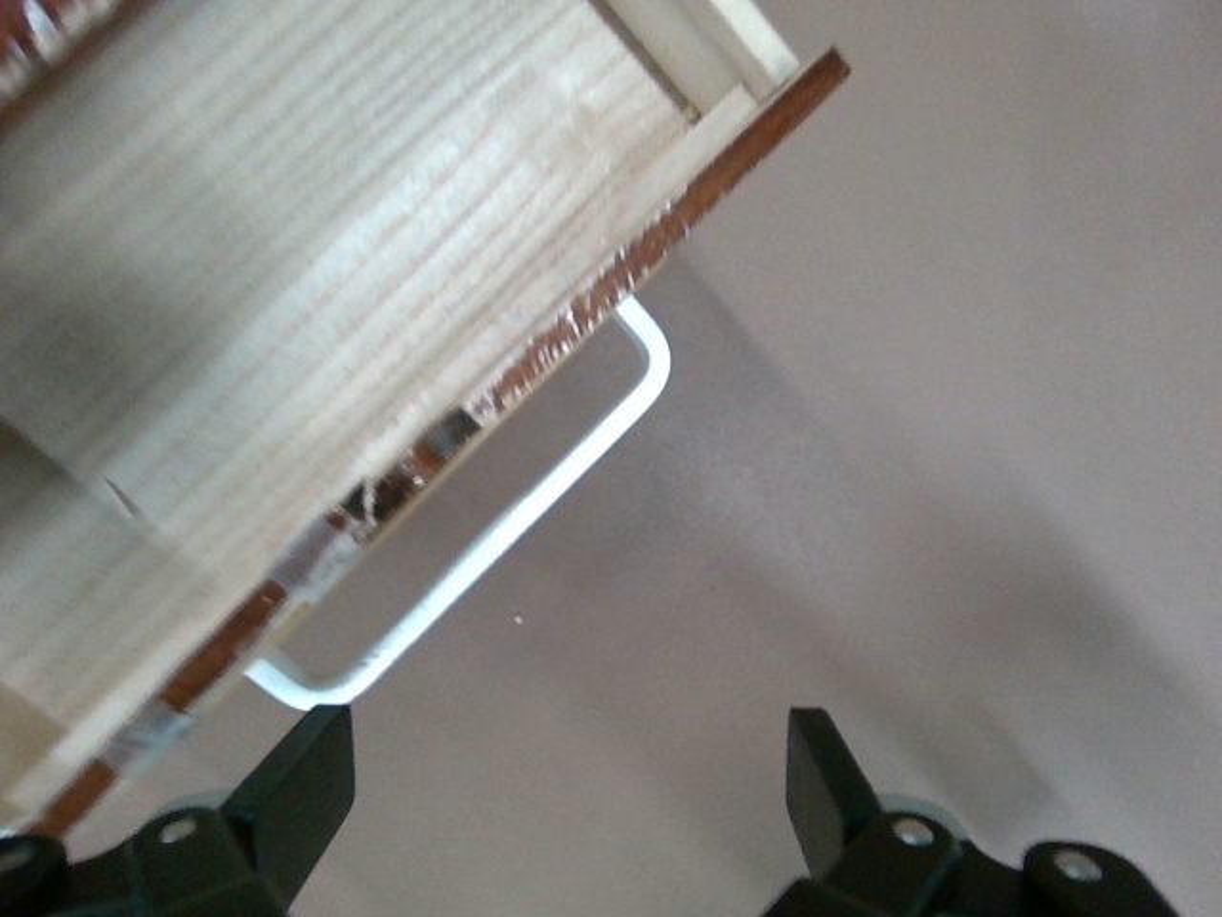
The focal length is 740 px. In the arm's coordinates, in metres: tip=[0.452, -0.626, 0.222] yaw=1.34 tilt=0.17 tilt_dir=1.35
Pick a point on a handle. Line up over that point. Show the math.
Handle: at (294, 686)
Going straight down, the gripper lands at: (524, 550)
Gap right in the picture ≈ -0.074 m
Gap up in the picture ≈ -0.005 m
Picture right, in the arm's axes = (cos(yaw), sin(yaw)) = (cos(1.34), sin(1.34)) = (0.229, 0.973)
Picture up, in the arm's axes = (-sin(yaw), cos(yaw)) = (-0.973, 0.229)
Move = gap right × picture right + gap up × picture up = -0.074 × (0.229, 0.973) + (-0.005) × (-0.973, 0.229) = (-0.012, -0.073) m
New position = tip + move = (0.452, -0.626) + (-0.012, -0.073) = (0.440, -0.699) m
Distance to move = √((-0.012)² + (-0.073)²) = 0.074 m
Lined up to begin with (within 0.02 m)? 0.074 ≥ 0.02, so no
